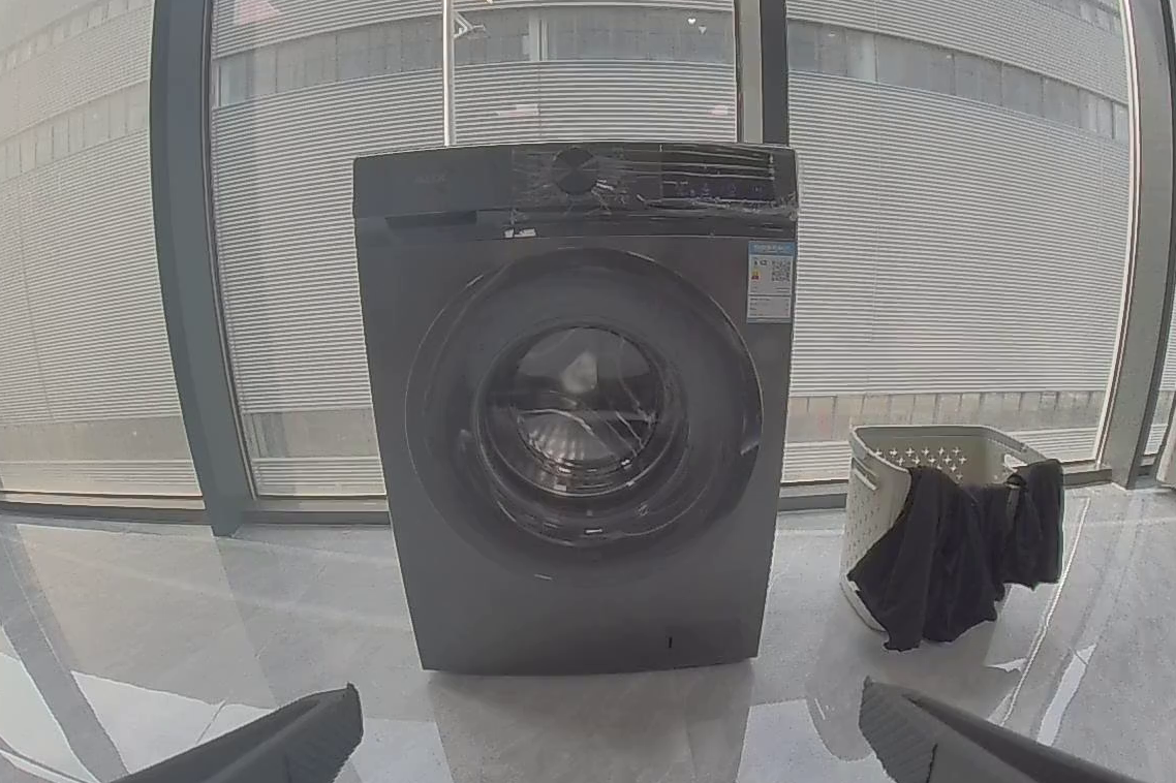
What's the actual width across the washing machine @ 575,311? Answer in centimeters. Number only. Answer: 57.1
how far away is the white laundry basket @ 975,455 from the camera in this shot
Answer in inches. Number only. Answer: 40.5
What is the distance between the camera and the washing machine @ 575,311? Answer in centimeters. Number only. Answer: 67.9
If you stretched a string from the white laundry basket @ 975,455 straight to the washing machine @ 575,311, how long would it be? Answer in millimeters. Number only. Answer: 950
